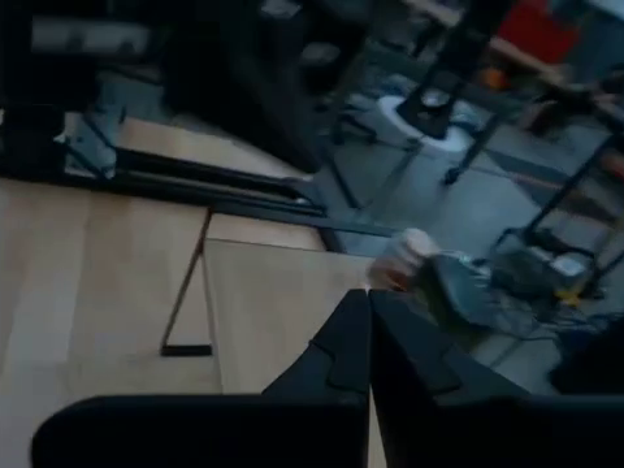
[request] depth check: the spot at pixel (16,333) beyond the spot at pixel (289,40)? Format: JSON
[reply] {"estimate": true}
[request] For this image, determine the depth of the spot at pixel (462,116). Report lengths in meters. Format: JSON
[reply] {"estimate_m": 2.74}
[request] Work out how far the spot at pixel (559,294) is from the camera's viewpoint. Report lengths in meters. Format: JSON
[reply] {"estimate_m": 2.10}
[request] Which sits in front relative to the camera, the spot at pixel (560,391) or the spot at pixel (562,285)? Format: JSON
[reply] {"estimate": "spot at pixel (560,391)"}
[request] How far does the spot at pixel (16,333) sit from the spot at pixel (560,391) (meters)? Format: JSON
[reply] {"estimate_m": 2.05}
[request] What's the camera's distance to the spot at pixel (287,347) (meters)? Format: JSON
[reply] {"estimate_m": 0.27}
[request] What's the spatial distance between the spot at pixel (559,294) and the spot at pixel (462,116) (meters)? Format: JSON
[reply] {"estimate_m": 1.29}
